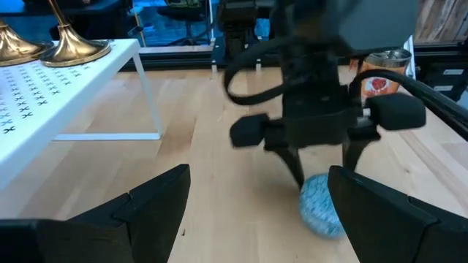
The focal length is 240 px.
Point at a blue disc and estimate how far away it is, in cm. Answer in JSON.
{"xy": [317, 211], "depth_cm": 24.0}
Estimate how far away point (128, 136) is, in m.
0.39
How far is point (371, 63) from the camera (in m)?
0.41
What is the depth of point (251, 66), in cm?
59.0
